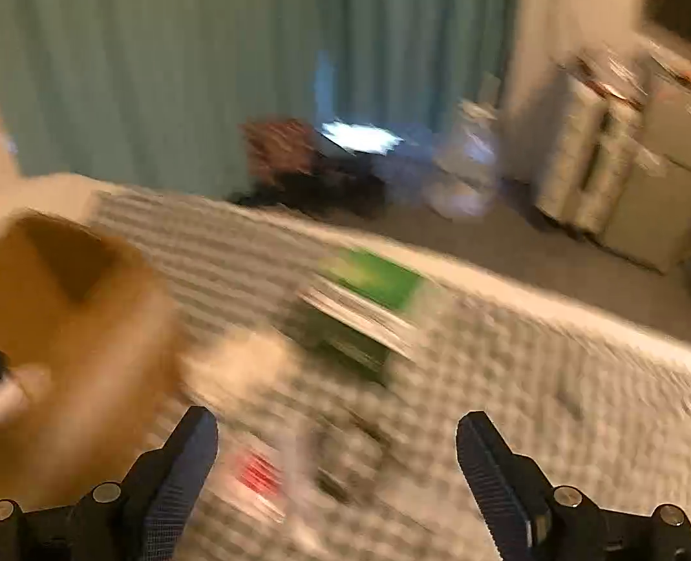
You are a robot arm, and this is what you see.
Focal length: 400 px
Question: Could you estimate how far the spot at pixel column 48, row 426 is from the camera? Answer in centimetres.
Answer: 18.0

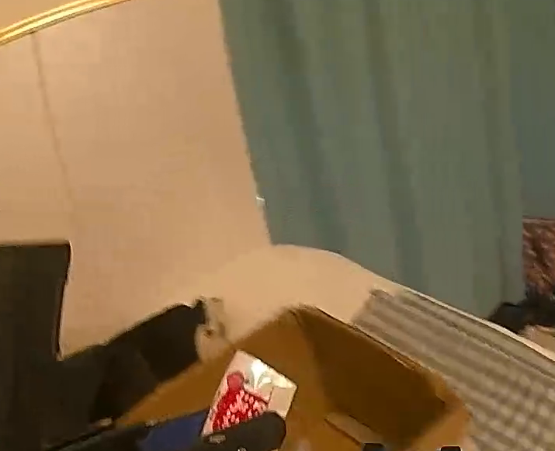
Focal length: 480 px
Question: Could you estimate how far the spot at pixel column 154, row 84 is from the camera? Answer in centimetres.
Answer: 80.3

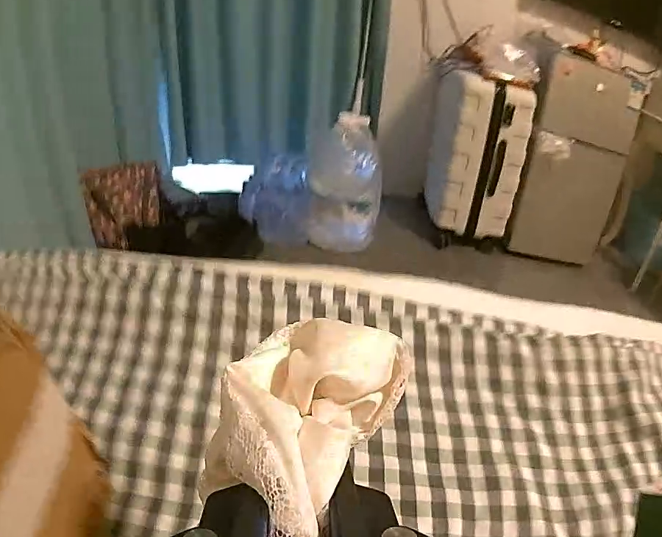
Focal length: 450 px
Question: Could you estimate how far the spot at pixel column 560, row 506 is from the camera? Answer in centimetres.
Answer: 25.1

